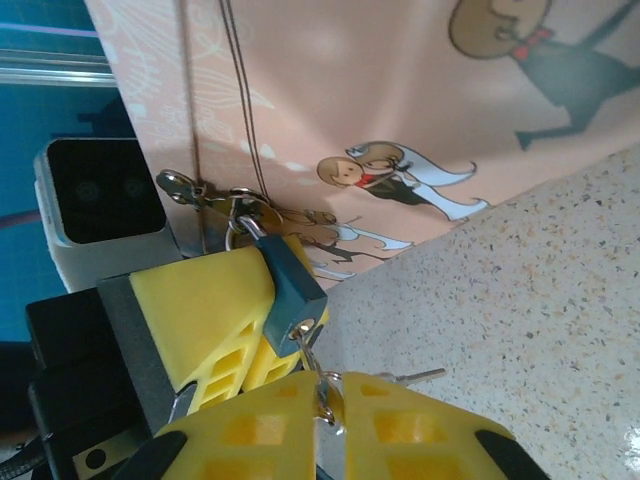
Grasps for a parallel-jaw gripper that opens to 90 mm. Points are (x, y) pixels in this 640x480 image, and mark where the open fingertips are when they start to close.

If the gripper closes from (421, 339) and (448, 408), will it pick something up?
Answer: Yes

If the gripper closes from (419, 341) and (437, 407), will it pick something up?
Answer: Yes

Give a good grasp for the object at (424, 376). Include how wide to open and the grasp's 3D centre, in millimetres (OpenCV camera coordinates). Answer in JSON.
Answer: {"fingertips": [[425, 354], [439, 395]], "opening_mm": 27, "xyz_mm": [75, 88, 263]}

